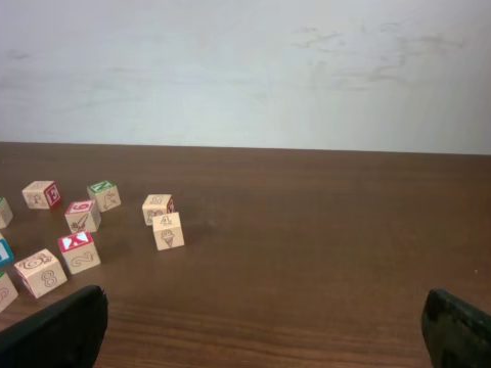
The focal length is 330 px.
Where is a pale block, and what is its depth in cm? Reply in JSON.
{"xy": [39, 270], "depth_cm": 31.8}
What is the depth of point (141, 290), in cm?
33.0
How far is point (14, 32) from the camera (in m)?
0.593
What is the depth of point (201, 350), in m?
0.272
